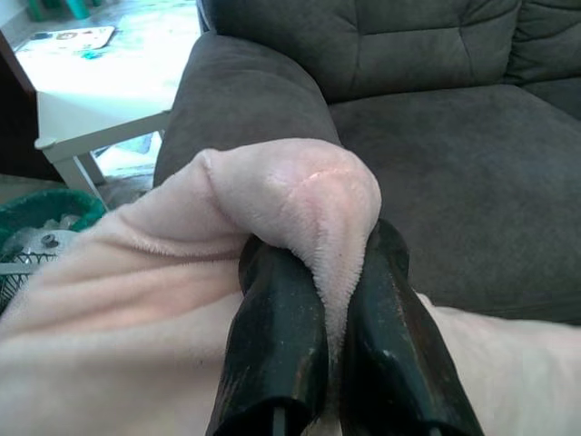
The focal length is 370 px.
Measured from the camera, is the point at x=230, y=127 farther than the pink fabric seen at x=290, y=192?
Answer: Yes.
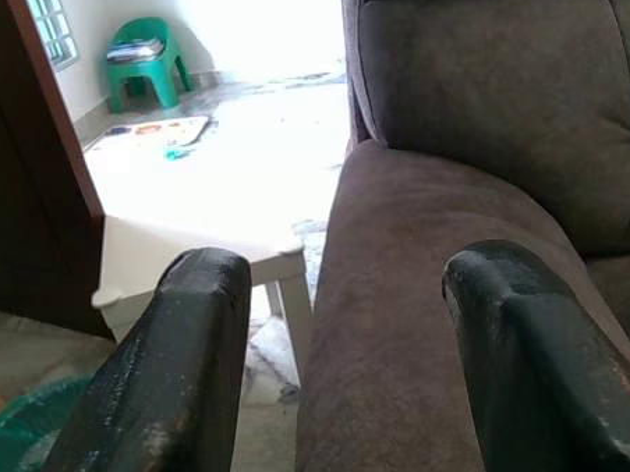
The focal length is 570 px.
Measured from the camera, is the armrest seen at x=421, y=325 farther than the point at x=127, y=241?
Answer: No.
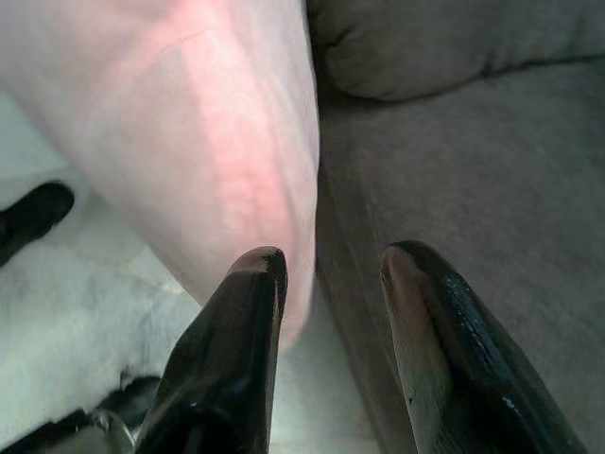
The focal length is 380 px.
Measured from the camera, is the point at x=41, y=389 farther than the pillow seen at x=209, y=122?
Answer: Yes.
